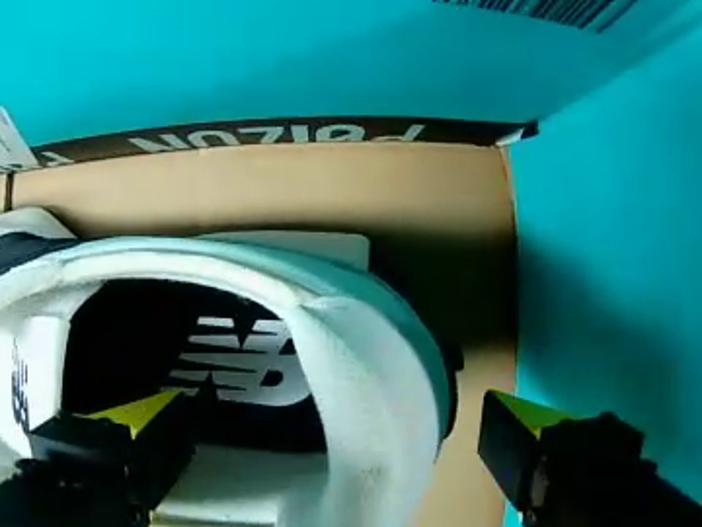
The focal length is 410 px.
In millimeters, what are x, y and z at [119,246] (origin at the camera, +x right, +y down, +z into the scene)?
(-52, -3, 81)

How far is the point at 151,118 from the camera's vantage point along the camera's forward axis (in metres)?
0.119

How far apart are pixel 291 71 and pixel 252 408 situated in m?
0.103

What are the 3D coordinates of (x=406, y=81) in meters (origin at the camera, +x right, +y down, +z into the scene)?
(0.016, -0.051, 0.105)

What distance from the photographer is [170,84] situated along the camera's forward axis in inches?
3.84

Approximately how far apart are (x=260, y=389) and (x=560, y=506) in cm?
9.5

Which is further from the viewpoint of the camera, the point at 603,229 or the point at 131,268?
the point at 603,229

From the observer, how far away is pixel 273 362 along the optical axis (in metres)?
0.126

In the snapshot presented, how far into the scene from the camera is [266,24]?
7.4cm

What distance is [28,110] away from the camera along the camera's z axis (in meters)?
0.092

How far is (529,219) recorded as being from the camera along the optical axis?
15.8cm

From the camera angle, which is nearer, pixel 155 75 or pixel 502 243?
pixel 155 75

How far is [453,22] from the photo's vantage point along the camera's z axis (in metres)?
0.074

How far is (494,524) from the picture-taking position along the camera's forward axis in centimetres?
17.3

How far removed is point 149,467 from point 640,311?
0.427ft

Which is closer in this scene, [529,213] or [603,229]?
[603,229]

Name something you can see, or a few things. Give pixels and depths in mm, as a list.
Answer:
- teal box wall [272,2]: 67 mm
- shoe [328,356]: 67 mm
